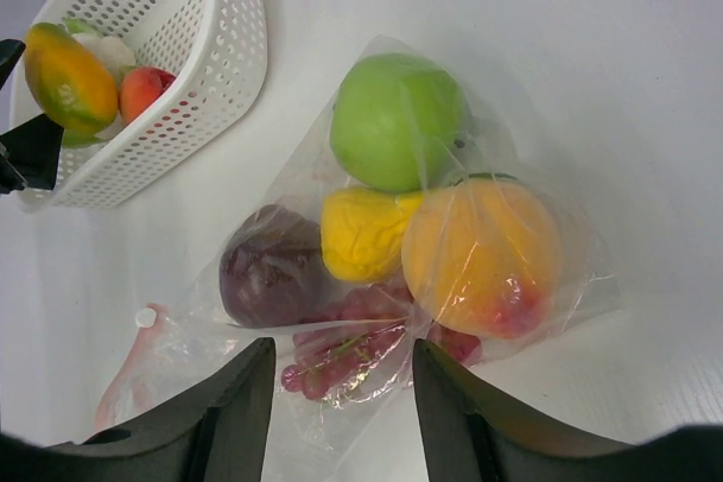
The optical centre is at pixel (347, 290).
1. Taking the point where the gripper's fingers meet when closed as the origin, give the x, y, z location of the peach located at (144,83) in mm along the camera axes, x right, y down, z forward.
-186, -209, 275
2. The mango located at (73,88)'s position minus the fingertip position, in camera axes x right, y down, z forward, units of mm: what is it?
-234, -193, 246
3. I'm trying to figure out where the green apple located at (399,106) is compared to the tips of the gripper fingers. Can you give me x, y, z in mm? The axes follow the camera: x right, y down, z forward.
29, -116, 95
